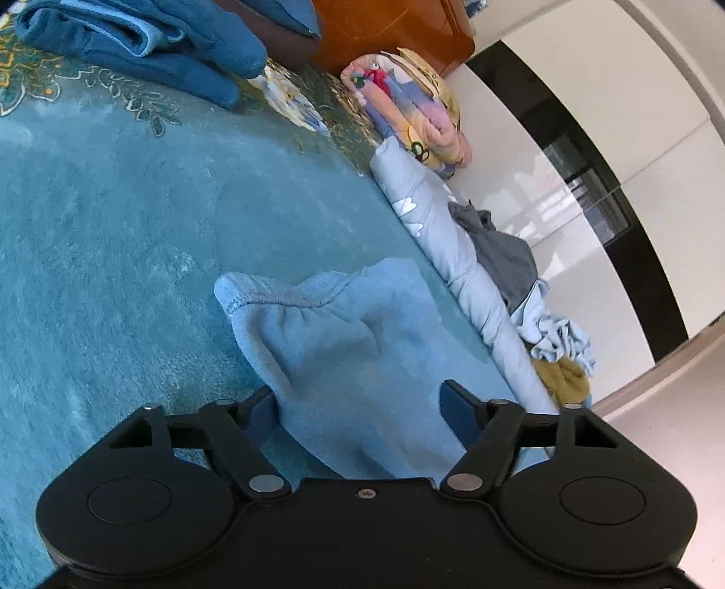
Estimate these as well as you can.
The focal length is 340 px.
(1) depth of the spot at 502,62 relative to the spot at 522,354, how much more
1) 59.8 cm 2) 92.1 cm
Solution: 2) 92.1 cm
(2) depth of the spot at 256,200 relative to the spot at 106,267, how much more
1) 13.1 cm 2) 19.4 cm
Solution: 1) 13.1 cm
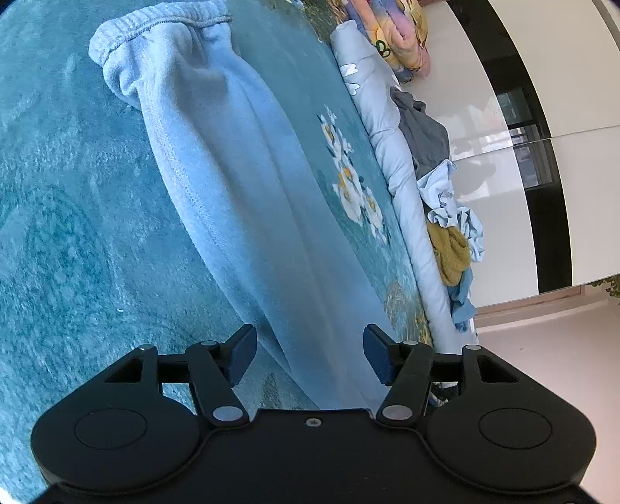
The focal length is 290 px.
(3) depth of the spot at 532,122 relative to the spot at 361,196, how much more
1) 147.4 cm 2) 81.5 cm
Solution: 2) 81.5 cm
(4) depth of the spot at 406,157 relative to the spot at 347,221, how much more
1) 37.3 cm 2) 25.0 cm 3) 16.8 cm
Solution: 3) 16.8 cm
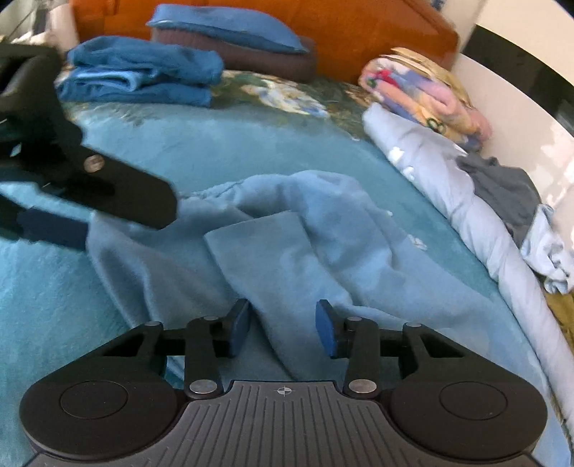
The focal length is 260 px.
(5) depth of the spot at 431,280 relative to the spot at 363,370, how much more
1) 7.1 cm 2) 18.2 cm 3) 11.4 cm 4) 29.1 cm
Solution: 2) 18.2 cm
